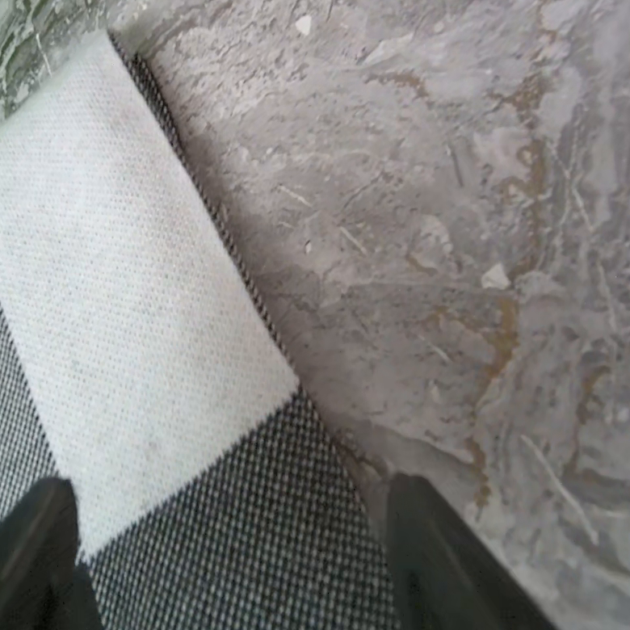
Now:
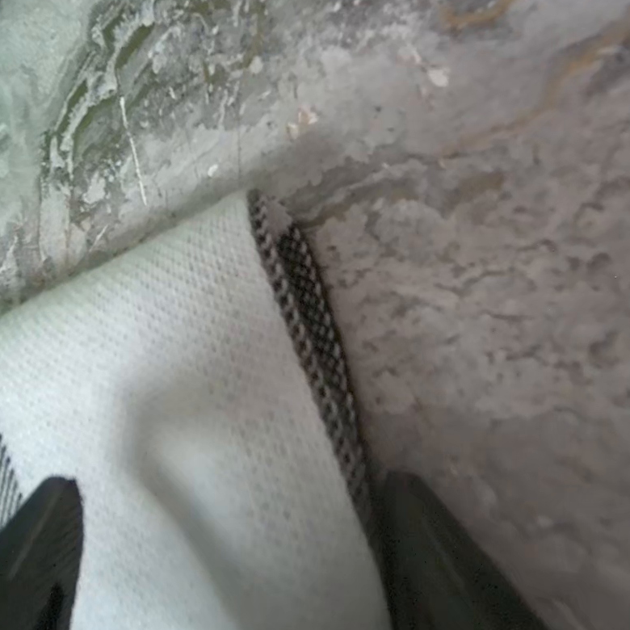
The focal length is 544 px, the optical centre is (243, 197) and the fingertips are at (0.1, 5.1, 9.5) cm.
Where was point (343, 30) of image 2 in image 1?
out of view
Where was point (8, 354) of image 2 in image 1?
out of view
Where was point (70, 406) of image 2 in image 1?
[16, 180]
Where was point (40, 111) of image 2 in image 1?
out of view
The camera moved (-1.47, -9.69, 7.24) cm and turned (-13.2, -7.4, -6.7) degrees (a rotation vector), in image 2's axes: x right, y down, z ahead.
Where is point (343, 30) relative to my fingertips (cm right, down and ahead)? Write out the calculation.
In image 1: out of view, so can't triangulate
Depth by eye ≈ 10.6 cm
Right of the camera ≈ 2.0 cm
Down from the camera ≈ -3.1 cm
Offset = (right, down, depth) - fingertips = (2.0, -3.1, 10.6) - (0.1, 5.1, 9.5) = (1.9, -8.2, 1.1) cm
If I closed now, would that point be between the fingertips? no
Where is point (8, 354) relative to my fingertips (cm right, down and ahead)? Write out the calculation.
In image 1: out of view, so can't triangulate
Depth by eye ≈ 12.5 cm
Right of the camera ≈ -5.4 cm
Down from the camera ≈ 3.4 cm
Offset = (right, down, depth) - fingertips = (-5.4, 3.4, 12.5) - (0.1, 5.1, 9.5) = (-5.5, -1.7, 3.0) cm
If I closed now, would that point be between the fingertips? no
